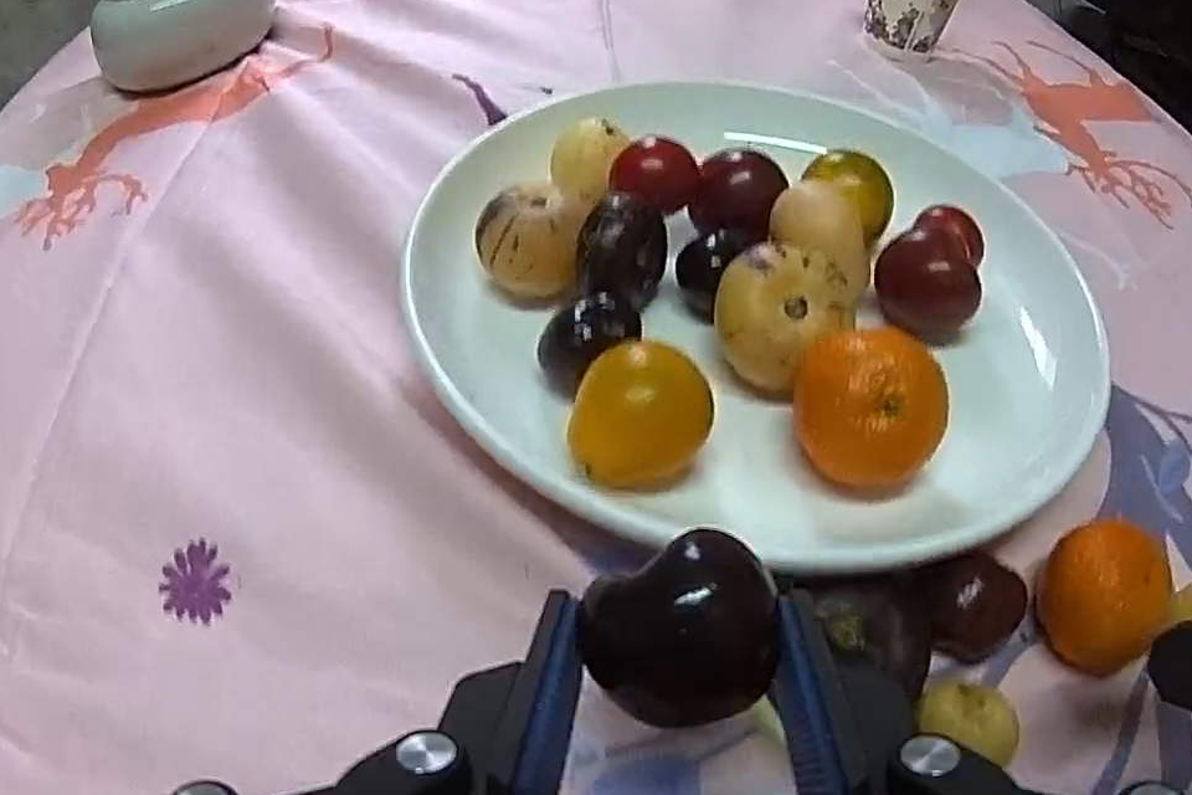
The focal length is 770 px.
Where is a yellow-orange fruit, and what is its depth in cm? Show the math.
Location: (641, 415)
Edge pixels: (573, 402), (709, 435)
Size in pixels = sqrt((709 - 573)**2 + (435 - 402)**2) = 140 px
Real size ~ 3.9 cm
Distance = focal length * real size / size in pixels = 770 * 3.9 / 140 = 21.4 cm
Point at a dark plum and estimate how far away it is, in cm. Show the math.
Location: (682, 629)
Edge pixels: (598, 685), (777, 588)
Size in pixels = sqrt((777 - 598)**2 + (685 - 588)**2) = 204 px
Real size ~ 3.1 cm
Distance = focal length * real size / size in pixels = 770 * 3.1 / 204 = 11.7 cm
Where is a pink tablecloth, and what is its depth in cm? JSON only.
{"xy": [179, 399], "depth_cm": 23.1}
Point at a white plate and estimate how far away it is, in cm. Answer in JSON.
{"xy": [1048, 386], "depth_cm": 25.5}
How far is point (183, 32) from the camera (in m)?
0.37
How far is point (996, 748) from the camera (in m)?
0.16
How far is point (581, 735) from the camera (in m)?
0.18
